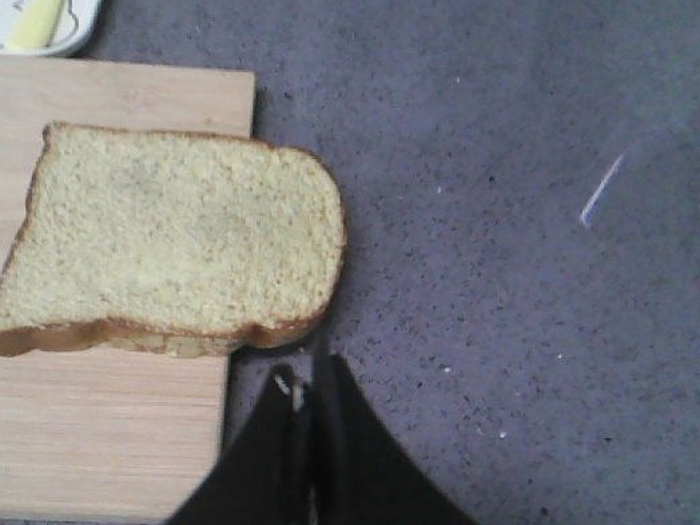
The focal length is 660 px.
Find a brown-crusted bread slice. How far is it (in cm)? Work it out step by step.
Location: (162, 241)
Edges: (15, 237), (341, 261)
Span in pixels = √((341 - 15)² + (261 - 237)²) = 327 px
Actual span ≈ 14.0 cm
Distance = focal length × actual span / span in pixels = 660 × 14.0 / 327 = 28.3 cm
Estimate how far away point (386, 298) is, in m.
0.31
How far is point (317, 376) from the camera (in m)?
0.11
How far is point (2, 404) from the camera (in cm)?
25.7
